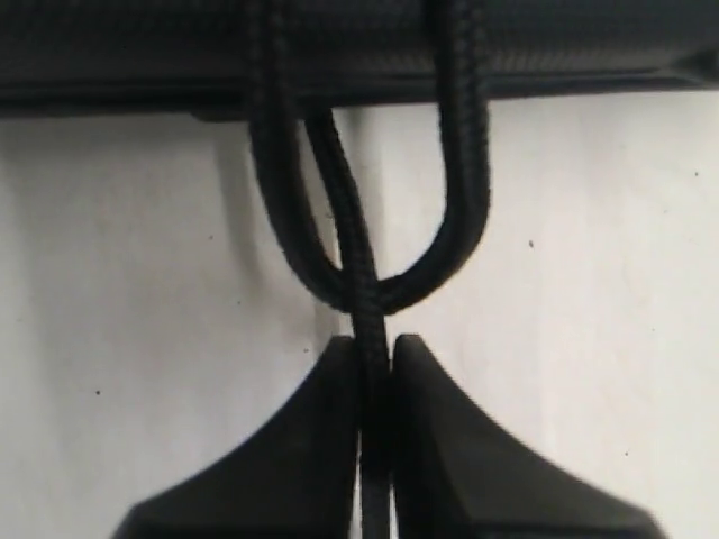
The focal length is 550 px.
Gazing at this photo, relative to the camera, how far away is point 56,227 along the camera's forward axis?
0.419ft

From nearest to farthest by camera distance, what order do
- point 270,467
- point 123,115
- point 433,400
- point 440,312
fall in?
point 270,467, point 433,400, point 123,115, point 440,312

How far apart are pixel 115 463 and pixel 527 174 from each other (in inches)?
5.28

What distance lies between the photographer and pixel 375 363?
0.104 meters

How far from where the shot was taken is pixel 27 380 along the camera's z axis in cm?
13.2

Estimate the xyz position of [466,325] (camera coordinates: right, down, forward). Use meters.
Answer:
(0.032, 0.023, 0.162)

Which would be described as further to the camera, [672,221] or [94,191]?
[672,221]

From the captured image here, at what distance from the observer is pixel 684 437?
19.5 cm

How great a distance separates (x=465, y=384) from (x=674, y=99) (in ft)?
0.348

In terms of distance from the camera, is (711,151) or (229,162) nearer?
(229,162)

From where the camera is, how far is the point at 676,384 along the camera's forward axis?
0.190m

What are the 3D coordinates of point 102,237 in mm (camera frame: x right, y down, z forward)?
(-60, -2, 131)

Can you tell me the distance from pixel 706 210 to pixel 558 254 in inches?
2.19

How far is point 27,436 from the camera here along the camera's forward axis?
134 millimetres

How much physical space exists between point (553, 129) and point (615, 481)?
4.77 inches

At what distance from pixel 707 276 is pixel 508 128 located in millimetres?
91

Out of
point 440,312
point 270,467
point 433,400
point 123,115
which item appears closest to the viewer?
point 270,467

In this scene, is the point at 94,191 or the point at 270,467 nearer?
the point at 270,467

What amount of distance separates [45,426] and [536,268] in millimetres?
137

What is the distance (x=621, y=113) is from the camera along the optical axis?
16.4 centimetres

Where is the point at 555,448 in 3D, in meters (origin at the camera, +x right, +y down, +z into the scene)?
(0.063, 0.065, 0.180)

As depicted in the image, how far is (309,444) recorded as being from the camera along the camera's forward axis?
2.89 inches

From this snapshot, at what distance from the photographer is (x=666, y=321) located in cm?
18.4
